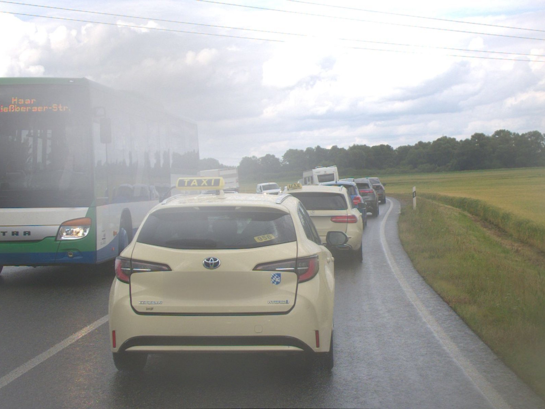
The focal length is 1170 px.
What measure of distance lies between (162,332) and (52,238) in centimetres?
976

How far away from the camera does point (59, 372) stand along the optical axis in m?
9.59

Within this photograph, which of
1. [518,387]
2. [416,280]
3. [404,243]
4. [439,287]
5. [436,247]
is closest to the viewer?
[518,387]

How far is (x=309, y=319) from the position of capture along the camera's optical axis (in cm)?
831

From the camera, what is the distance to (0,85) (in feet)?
59.0

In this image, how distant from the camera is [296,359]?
8.30m

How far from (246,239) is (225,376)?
69.8 inches

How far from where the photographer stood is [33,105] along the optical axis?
59.1 ft

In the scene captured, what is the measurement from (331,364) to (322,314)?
387mm

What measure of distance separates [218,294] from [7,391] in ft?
5.87

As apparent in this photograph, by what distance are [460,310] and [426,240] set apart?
570 inches

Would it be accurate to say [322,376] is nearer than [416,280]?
Yes

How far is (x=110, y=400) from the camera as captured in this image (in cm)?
837

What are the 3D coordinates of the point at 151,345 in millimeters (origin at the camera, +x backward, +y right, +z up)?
(-8305, -860, -994)

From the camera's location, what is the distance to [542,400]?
835 cm

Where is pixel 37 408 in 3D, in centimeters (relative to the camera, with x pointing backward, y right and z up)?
(-818, -164, -142)

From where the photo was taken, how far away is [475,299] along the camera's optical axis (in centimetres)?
1479

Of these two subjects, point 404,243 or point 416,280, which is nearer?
point 416,280

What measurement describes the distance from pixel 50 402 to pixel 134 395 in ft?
1.97

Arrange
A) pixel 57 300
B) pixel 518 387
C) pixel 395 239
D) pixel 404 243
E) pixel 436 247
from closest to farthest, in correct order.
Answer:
pixel 518 387, pixel 57 300, pixel 436 247, pixel 404 243, pixel 395 239

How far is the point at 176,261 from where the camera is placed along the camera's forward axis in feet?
27.4

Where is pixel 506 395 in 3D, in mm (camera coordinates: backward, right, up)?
(-8484, 1702, -1378)

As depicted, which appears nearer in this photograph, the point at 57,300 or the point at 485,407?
the point at 485,407
